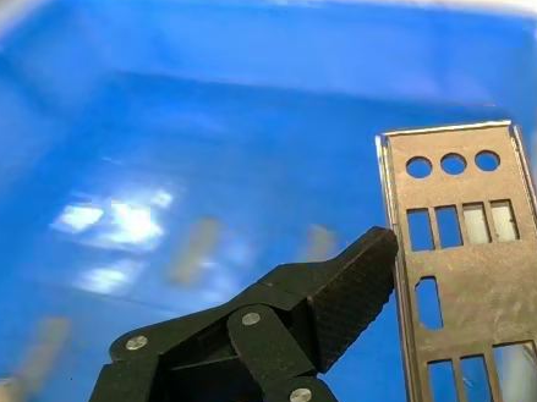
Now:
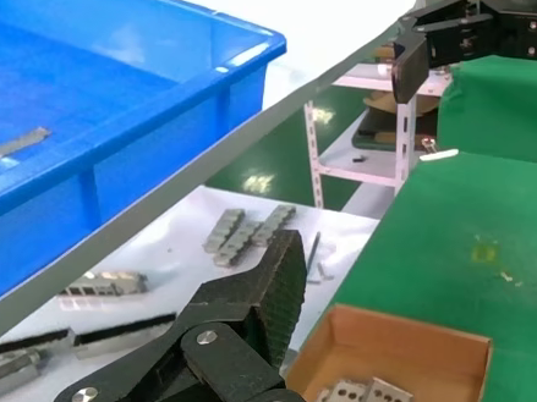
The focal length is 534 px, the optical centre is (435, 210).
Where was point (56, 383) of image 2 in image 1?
hidden
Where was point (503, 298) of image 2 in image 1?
out of view
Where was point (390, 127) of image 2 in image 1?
hidden
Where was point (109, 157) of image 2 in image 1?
hidden
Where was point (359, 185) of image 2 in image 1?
hidden
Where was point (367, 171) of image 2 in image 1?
hidden
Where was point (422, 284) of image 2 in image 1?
out of view
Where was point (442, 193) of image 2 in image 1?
out of view
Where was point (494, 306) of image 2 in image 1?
out of view
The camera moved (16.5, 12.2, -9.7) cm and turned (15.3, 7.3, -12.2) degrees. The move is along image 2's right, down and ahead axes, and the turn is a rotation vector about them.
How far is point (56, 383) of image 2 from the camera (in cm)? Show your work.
Match in image 1: hidden, so can't triangulate
Depth ≈ 66.6 cm
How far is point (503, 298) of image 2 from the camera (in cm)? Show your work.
Match in image 1: out of view, so can't triangulate
Depth ≈ 67.5 cm
